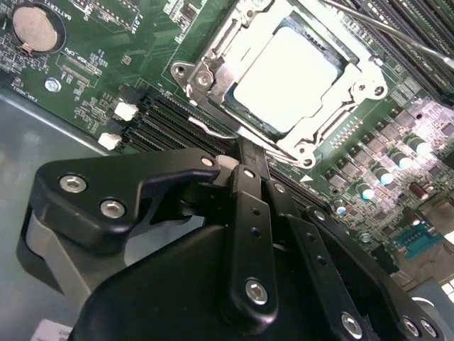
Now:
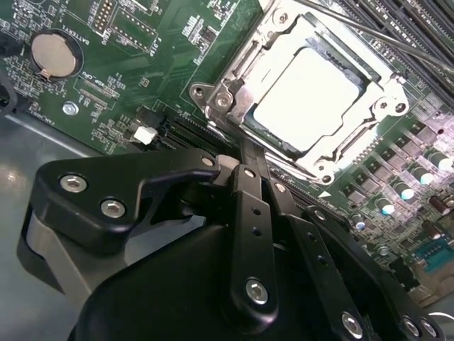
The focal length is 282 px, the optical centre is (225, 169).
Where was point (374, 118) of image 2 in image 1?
[353, 101]
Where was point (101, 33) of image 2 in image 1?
[83, 9]
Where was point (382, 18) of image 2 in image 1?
[359, 0]
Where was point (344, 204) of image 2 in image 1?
[326, 189]
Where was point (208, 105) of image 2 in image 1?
[189, 84]
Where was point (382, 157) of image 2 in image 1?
[362, 141]
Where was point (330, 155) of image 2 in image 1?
[311, 138]
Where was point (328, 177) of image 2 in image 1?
[310, 161]
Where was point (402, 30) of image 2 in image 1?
[379, 12]
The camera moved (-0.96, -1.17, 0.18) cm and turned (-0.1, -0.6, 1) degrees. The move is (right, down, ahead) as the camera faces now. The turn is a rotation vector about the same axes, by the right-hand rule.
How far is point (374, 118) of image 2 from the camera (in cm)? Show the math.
In image 1: (353, 101)
Lens distortion: small
Corrected for the turn = (353, 101) rotated by (0.1, 0.6, -1) degrees = (355, 98)
Parallax in y = 98 - 118 = -20 px
Pixels from centre = 98 - 169 = -71 px
Depth = (focal length · move down - pixels from centre · move ahead) / parallax = (282 · (-1.17) - (-71) · 0.18) / (-20) = (-329.94 - (-12.78)) / (-20) = -317.16 / (-20) = 15.9 cm
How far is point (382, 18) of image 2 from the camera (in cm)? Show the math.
In image 1: (359, 0)
Lens distortion: small
Corrected for the turn = (359, 0) rotated by (0.1, 0.6, -1) degrees = (360, -4)
Parallax in x = 360 - 382 = -22 px
Pixels from centre = 360 - 225 = 135 px
Depth = (focal length · move right - pixels from centre · move ahead) / parallax = (282 · (-0.96) - 135 · 0.18) / (-22) = (-270.72 - 24.3) / (-22) = -295.02 / (-22) = 13.4 cm
